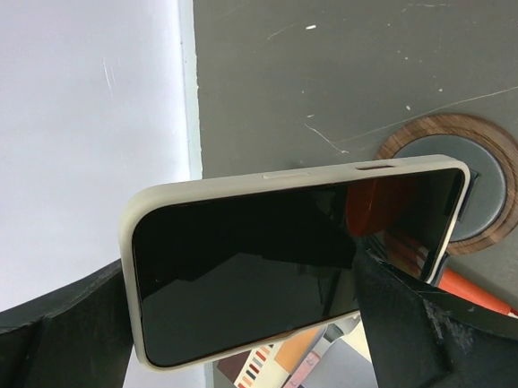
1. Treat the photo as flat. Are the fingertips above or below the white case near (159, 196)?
The fingertips appear below the white case near (159, 196) in the photo.
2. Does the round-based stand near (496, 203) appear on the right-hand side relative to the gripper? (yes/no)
Yes.
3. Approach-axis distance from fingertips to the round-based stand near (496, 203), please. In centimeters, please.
Approx. 5.8cm.
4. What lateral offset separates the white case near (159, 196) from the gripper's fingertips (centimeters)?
Roughly 2.6cm to the left for the white case near (159, 196).
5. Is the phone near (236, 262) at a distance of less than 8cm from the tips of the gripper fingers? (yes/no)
Yes.
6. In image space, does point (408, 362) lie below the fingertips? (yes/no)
Yes.
